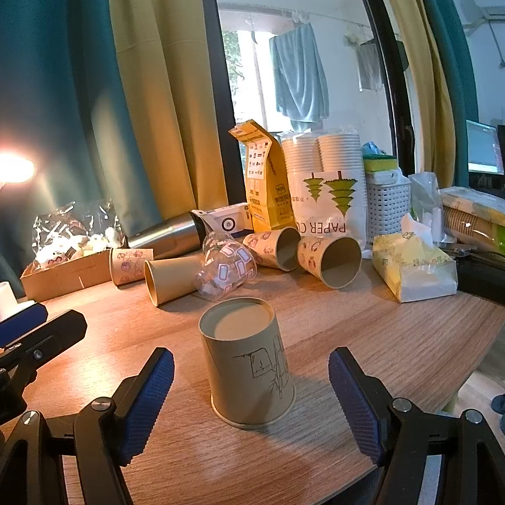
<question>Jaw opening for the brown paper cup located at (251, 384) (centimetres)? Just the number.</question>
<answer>5.5</answer>
